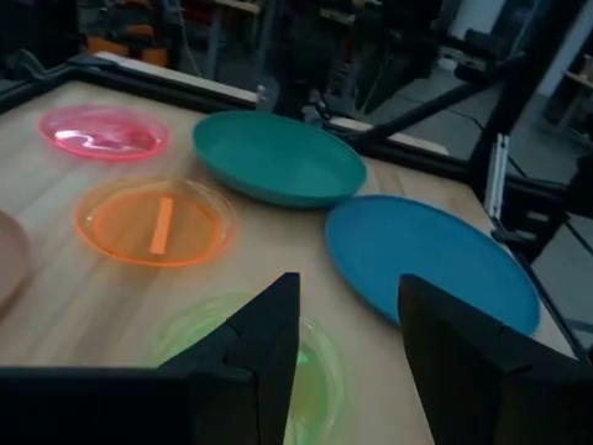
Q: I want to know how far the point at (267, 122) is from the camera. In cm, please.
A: Approx. 65.5 centimeters.
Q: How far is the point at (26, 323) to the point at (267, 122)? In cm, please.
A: Approx. 45.1 centimeters.
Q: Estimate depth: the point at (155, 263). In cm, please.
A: Approx. 37.9 centimeters.
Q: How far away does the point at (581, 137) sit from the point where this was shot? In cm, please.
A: Approx. 419.8 centimeters.
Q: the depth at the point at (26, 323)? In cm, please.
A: Approx. 30.1 centimeters.
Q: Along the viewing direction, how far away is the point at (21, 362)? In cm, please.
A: Approx. 27.6 centimeters.
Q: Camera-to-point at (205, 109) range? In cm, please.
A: Approx. 71.1 centimeters.
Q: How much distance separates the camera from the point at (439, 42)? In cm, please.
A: Approx. 35.8 centimeters.
